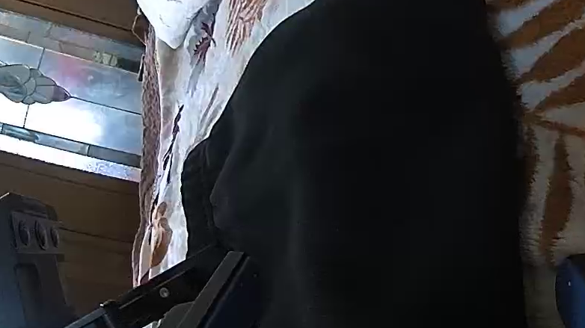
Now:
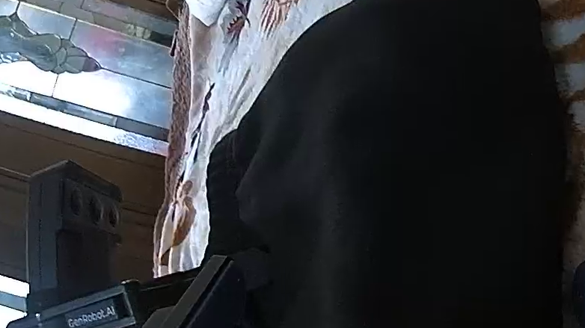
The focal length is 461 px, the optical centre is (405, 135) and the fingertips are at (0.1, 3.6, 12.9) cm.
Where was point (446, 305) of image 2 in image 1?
[414, 279]
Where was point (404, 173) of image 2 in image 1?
[366, 160]
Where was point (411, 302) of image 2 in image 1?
[380, 279]
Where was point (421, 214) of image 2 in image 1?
[385, 196]
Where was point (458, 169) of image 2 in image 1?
[416, 152]
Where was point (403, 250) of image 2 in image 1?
[370, 231]
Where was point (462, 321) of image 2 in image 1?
[430, 293]
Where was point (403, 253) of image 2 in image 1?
[370, 233]
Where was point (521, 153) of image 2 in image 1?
[474, 133]
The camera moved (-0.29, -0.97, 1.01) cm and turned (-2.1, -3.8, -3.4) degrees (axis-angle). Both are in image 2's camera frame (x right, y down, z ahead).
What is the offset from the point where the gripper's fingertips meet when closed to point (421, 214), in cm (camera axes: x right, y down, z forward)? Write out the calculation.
In image 1: (385, 196)
Lens distortion: small
Corrected for the turn = (385, 196) rotated by (2.1, 3.8, 3.4) degrees = (413, 178)
Parallax in y = 178 - 214 = -36 px
Pixels from centre = 178 - 135 = 43 px
Depth = (focal length * move down - pixels from centre * move ahead) / parallax = (461 * (-0.97) - 43 * 1.01) / (-36) = (-447.17 - 43.43) / (-36) = -490.6 / (-36) = 13.6 cm
Right of the camera = (x - centre x) * depth / focal length = (421 - 405) * 13.6 / 461 = 0.5 cm
Down from the camera = (y - centre y) * depth / focal length = (214 - 135) * 13.6 / 461 = 2.3 cm
Offset = (right, down, depth) - fingertips = (0.5, 2.3, 13.6) - (0.1, 3.6, 12.9) = (0.4, -1.3, 0.7) cm
Between the fingers? maybe
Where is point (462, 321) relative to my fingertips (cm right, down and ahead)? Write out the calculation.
In image 1: (430, 293)
Lens distortion: too large to triangulate
Estimated depth ~ 11.6 cm
Right of the camera ~ 1.5 cm
Down from the camera ~ 5.0 cm
Offset = (right, down, depth) - fingertips = (1.5, 5.0, 11.6) - (0.1, 3.6, 12.9) = (1.4, 1.4, -1.3) cm
Between the fingers? yes
